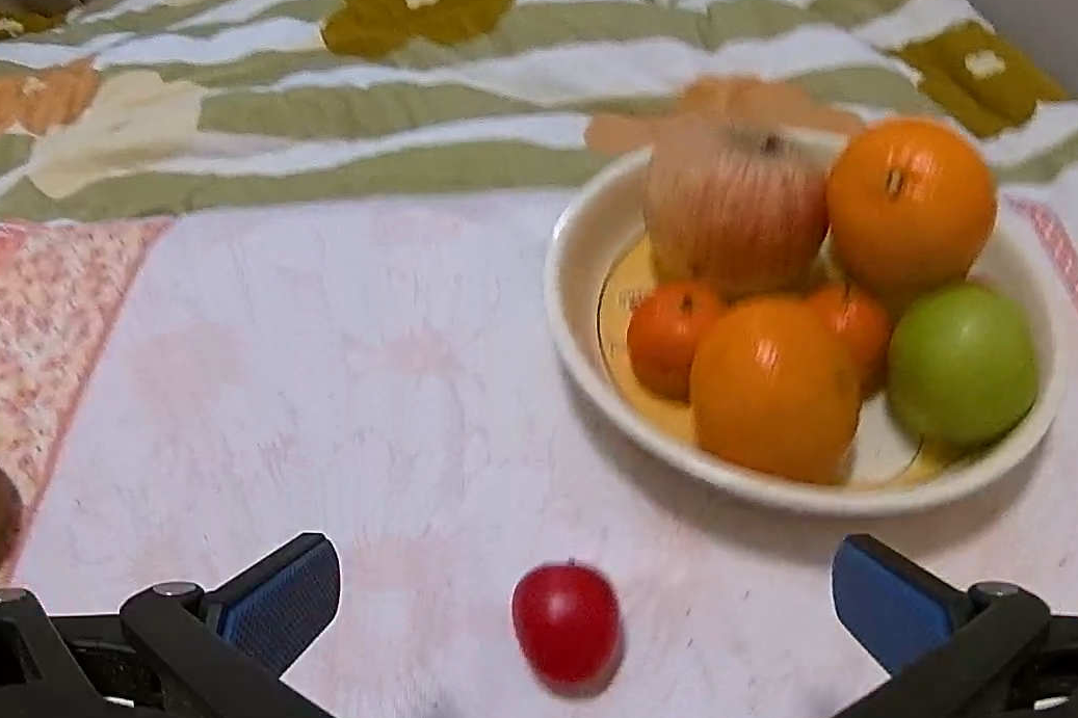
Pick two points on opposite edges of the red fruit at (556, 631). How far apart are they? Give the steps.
Actual size ≈ 3.0 cm
Edges: (515, 639), (622, 621)
Size in the image = sqrt((622 - 515)^2 + (639 - 621)^2) = 109 px
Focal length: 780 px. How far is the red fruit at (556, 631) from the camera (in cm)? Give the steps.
Distance from the camera = focal length * actual size / size in the image = 780 * 3.0 / 109 = 21.5 cm
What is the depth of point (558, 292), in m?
0.269
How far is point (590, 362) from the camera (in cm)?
25.6
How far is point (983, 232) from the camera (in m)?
0.234
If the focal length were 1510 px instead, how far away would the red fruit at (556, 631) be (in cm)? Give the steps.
Distance from the camera = focal length * actual size / size in the image = 1510 * 3.0 / 109 = 41.6 cm
